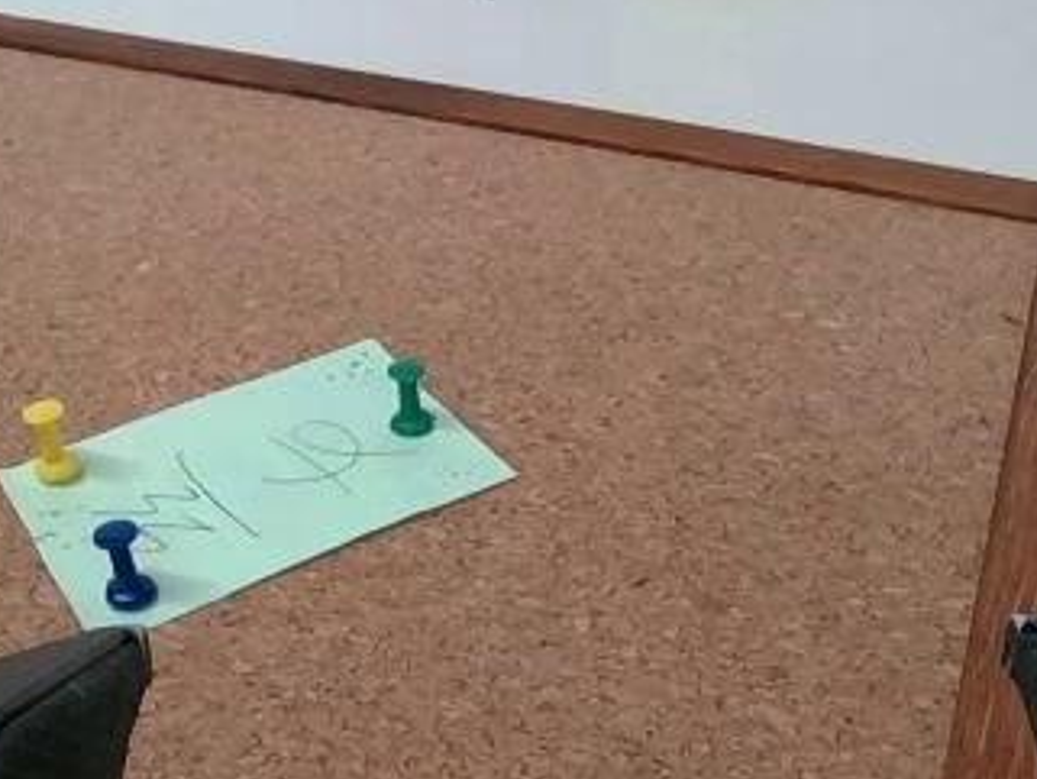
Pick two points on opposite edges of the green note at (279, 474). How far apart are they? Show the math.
Physical size: about 7.4 cm
Edge pixels: (42, 562), (448, 413)
Size in the image = sqrt((448 - 42)^2 + (562 - 413)^2) = 432 px
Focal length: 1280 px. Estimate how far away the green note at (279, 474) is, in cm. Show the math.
Depth = focal length * physical size / size in the image = 1280 * 7.4 / 432 = 21.9 cm
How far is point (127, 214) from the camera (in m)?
0.289
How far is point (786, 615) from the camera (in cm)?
18.8
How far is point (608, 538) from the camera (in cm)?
20.2
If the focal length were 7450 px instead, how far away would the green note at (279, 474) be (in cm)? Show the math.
Depth = focal length * physical size / size in the image = 7450 * 7.4 / 432 = 127.6 cm
